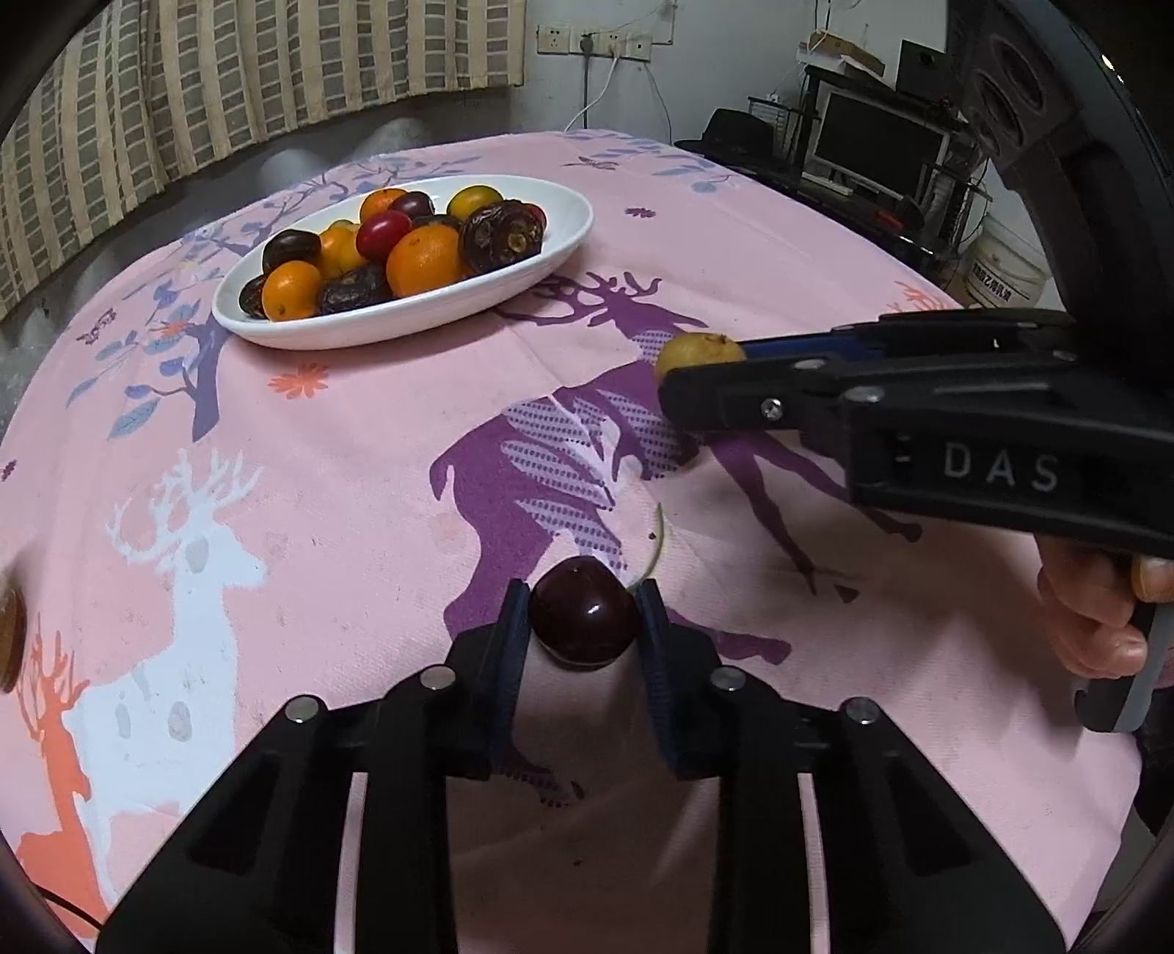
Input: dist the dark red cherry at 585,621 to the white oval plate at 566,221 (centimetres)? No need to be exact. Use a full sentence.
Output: The real-world distance between the dark red cherry at 585,621 and the white oval plate at 566,221 is approximately 26 cm.
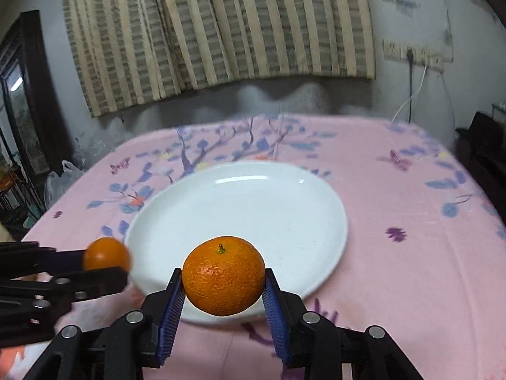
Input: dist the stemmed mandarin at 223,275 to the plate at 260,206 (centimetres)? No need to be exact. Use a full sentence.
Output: The real-world distance between the stemmed mandarin at 223,275 and the plate at 260,206 is approximately 20 cm.
